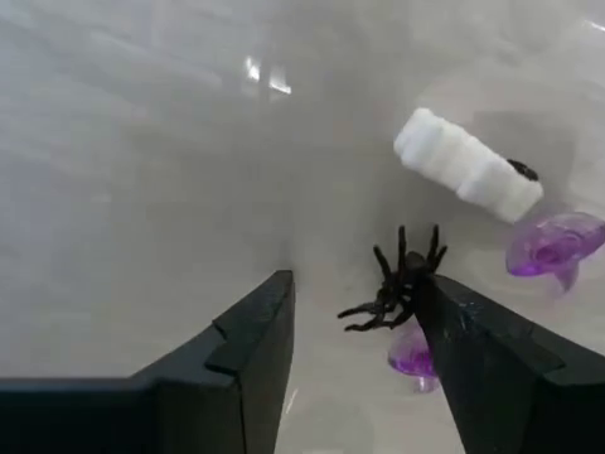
1. If the camera swivels sideways, in which direction, left or right, is the black spider trinket near <395, 293> lost before it is ever centred?
[A] left [B] right
[A]
2. Is there more horizontal room between the black spider trinket near <395, 293> and the left edge of the photo than between it and the right edge?
[A] yes [B] no
[A]
3. If you crop this photo a little at a time from the top edge, which of the black spider trinket near <395, 293> or the white trinket near <466, 160> gets cut off first?
[A] the black spider trinket [B] the white trinket
[B]
4. If the photo is trimmed a little at a time from the bottom, which of the white trinket near <466, 160> or the black spider trinket near <395, 293> gets cut off first?
[A] the black spider trinket [B] the white trinket
[A]
